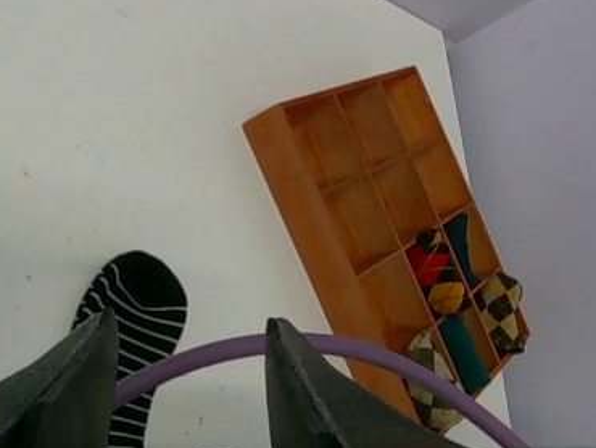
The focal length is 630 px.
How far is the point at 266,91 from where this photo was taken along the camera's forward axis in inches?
25.03

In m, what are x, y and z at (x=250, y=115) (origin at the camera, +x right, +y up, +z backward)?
(-0.047, 0.104, -0.608)

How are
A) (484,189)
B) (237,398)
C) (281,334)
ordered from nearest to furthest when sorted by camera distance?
(281,334), (237,398), (484,189)

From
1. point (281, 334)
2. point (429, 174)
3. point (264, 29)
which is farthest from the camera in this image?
point (429, 174)

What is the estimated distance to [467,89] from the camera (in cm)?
95.7

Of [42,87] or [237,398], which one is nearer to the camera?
[42,87]

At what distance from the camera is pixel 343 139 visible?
64.4 cm

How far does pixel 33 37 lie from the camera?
1.514 feet

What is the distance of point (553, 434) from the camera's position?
0.796 meters

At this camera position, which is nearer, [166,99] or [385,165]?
[166,99]

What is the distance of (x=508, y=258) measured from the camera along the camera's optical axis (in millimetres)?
873

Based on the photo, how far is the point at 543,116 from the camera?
34.20 inches

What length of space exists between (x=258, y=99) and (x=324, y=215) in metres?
0.141

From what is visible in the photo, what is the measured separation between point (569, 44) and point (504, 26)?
101 mm

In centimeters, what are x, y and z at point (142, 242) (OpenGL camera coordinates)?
(-12.1, -1.4, -48.2)

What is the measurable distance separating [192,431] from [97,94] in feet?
0.895

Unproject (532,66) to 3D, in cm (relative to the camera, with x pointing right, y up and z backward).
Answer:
(30.7, 20.8, -89.1)

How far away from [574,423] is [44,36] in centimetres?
71.7

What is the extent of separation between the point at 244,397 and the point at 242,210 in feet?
0.539

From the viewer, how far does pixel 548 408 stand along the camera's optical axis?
80.5 cm

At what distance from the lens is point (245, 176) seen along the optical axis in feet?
1.910

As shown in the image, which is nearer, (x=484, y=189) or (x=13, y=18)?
(x=13, y=18)

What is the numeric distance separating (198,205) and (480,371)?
1.126 ft
